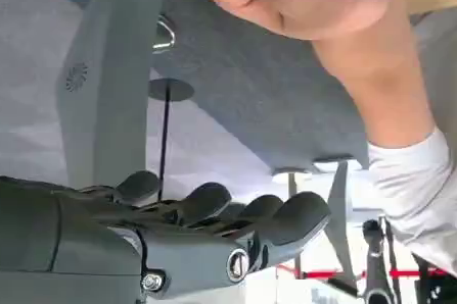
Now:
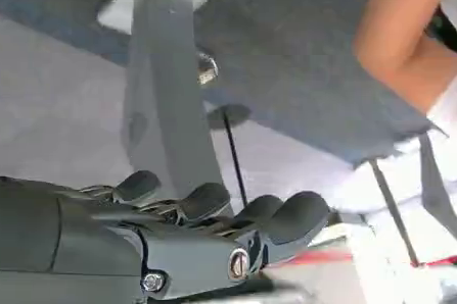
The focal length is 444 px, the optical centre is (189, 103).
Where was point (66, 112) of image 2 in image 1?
[9, 37]
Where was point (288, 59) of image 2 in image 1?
[245, 54]
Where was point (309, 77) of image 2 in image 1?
[258, 77]
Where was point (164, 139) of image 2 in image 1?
[99, 97]
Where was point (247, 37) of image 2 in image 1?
[213, 20]
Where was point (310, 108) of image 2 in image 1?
[250, 106]
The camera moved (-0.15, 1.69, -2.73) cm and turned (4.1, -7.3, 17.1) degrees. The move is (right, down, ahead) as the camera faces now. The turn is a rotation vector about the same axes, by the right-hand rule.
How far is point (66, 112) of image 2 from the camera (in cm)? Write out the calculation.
Match in image 1: (9, 37)
Lens distortion: small
Without the rotation = (9, 37) rotated by (-4.1, 7.3, -17.1) degrees = (66, 116)
Shift in y = 116 - 112 = 4 px, too small to triangulate
Depth ≈ 219.9 cm
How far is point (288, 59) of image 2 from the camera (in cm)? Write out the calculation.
Match in image 1: (245, 54)
Lens distortion: small
Without the rotation = (245, 54) rotated by (-4.1, 7.3, -17.1) degrees = (290, 62)
Shift in y = 62 - 59 = 3 px, too small to triangulate
Depth ≈ 214.3 cm
